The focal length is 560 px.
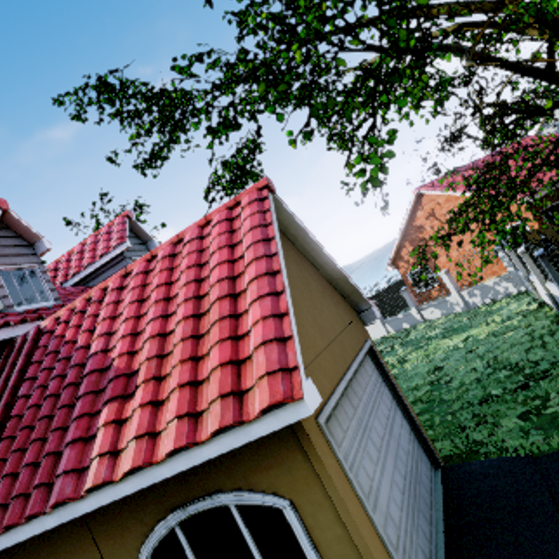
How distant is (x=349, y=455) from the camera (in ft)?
22.5

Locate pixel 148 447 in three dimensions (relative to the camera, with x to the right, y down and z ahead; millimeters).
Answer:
(-1389, 1746, 5675)

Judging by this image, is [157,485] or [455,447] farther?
[455,447]

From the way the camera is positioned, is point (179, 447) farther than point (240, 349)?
No

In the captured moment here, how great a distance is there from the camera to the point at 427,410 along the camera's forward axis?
16.8 metres

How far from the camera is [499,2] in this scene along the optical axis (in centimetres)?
1355

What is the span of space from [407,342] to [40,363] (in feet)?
79.6

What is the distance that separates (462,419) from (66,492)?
33.6 feet

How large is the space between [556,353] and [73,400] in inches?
505

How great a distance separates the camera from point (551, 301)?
2100cm

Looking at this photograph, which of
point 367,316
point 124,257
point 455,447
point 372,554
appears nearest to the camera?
point 372,554

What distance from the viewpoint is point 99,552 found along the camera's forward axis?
20.9ft

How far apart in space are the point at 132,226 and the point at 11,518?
13.0 metres

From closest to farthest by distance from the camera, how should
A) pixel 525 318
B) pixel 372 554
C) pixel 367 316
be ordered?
pixel 372 554 → pixel 367 316 → pixel 525 318

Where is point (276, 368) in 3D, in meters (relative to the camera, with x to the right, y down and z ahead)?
(-0.07, 0.85, 5.40)

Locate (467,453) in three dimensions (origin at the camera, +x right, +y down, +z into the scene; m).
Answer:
(3.58, 3.46, 12.13)

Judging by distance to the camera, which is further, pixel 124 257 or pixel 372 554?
pixel 124 257

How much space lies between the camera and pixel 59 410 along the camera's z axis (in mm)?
7111

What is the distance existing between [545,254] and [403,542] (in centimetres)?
1236

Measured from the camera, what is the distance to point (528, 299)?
2556cm

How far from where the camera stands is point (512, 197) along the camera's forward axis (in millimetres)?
14895

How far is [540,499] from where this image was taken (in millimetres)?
9029

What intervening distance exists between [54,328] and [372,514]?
239 inches
